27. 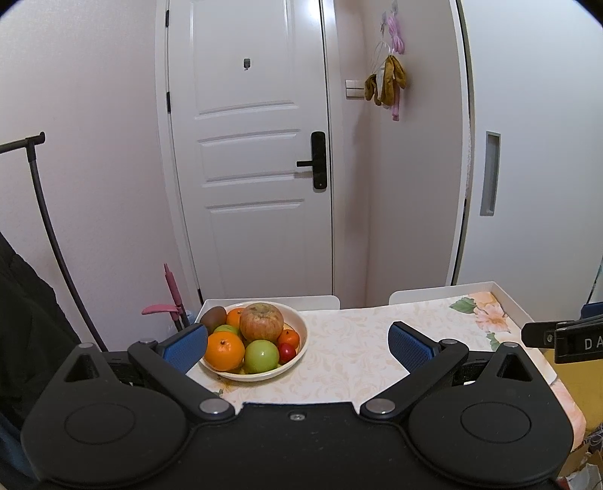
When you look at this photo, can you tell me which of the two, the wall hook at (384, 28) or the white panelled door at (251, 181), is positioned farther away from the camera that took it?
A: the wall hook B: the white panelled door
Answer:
B
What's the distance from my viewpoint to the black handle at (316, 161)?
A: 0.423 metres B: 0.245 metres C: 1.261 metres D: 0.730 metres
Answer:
C
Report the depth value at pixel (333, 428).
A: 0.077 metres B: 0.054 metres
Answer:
B
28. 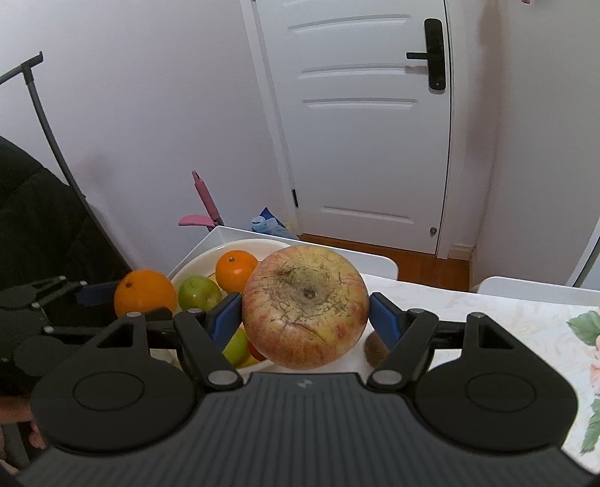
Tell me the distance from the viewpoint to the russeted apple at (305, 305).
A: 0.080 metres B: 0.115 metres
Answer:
B
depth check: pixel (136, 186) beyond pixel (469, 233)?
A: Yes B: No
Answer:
B
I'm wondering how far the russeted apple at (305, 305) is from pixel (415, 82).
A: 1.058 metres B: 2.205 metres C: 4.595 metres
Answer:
A
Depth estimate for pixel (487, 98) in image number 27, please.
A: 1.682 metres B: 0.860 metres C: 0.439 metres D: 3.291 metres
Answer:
C
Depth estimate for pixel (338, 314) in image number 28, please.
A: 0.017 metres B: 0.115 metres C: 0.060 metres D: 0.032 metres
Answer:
B
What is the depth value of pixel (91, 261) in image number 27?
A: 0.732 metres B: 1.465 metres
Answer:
A
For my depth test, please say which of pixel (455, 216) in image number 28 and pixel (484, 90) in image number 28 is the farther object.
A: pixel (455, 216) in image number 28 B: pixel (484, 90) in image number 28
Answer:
A
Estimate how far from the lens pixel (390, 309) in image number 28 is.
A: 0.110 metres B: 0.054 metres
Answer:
A
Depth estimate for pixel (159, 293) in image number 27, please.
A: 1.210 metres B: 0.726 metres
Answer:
A
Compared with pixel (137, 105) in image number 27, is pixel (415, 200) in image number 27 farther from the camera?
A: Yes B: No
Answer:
B
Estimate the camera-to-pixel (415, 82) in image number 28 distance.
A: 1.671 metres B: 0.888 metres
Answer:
B
